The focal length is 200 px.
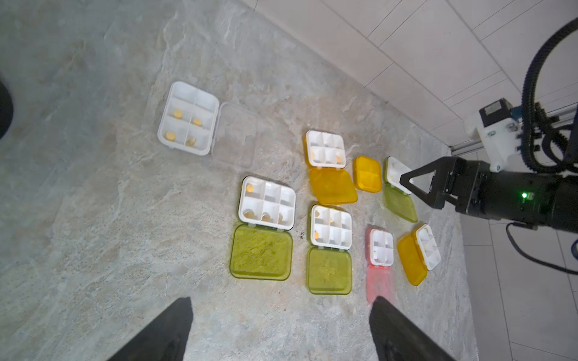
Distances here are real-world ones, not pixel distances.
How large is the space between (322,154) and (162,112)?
261mm

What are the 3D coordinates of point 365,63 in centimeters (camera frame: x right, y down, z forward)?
(20.1, -28.1, 47.8)

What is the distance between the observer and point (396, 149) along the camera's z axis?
53.1cm

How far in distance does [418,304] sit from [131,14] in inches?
28.02

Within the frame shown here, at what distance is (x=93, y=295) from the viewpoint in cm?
20.6

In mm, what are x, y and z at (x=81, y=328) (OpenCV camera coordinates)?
(-195, 128, 197)

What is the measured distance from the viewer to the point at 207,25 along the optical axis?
33.7cm

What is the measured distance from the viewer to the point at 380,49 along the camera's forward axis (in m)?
0.447

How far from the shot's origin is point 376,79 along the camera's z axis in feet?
1.682

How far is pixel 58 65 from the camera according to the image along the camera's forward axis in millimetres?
232

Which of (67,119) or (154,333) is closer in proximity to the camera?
(154,333)

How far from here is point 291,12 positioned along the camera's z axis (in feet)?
1.335

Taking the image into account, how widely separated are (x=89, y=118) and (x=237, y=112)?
0.599ft

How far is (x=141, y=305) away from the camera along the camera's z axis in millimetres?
222

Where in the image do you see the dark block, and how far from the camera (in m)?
(495, 109), 0.274 m

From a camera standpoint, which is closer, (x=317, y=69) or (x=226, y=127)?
(x=226, y=127)

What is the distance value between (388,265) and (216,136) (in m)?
0.395
